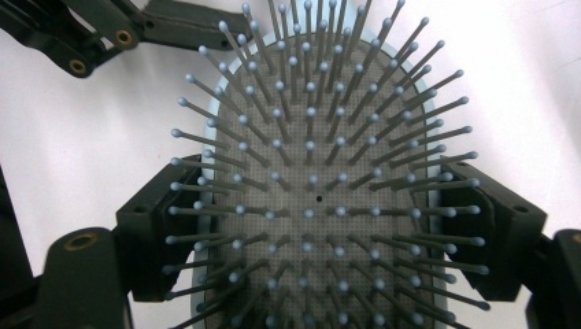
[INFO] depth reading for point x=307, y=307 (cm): 7
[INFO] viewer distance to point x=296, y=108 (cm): 8
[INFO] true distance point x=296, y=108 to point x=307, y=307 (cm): 5
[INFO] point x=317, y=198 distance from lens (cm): 8
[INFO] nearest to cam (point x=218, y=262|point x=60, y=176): point x=218, y=262
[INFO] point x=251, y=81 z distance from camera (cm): 9
